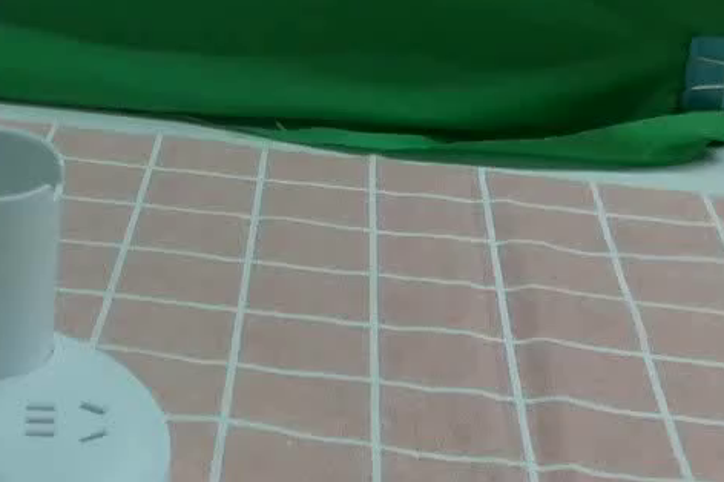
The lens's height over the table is 24.7cm.
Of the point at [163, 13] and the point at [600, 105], the point at [600, 105] is lower.
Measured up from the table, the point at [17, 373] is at 3.3cm.
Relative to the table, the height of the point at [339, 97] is 1.7cm.
